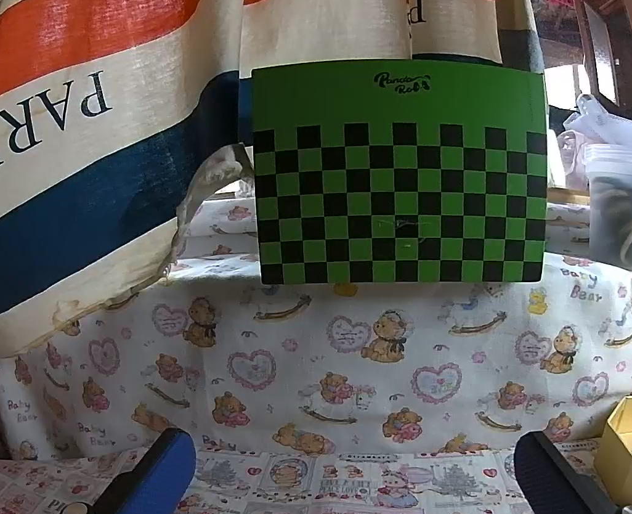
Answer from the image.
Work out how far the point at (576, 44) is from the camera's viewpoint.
~1.105 metres.
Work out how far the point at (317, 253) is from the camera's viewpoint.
~0.219 metres.
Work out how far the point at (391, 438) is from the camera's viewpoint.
~0.254 metres.
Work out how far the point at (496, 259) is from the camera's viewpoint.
~0.205 metres.
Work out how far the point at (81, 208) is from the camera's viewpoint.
~0.226 metres.
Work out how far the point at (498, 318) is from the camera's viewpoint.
~0.230 metres.
